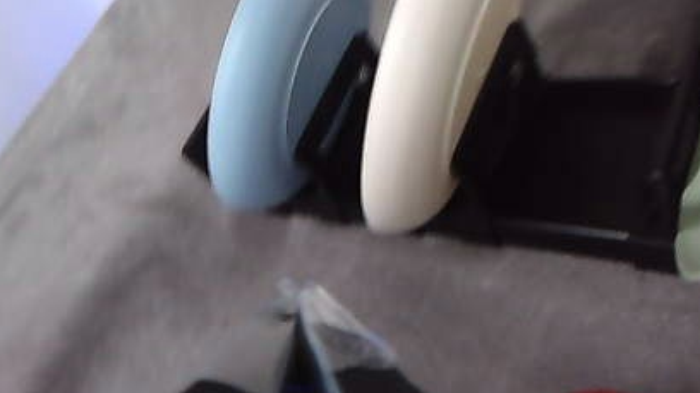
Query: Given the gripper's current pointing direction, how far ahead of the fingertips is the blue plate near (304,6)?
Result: about 31.7 cm
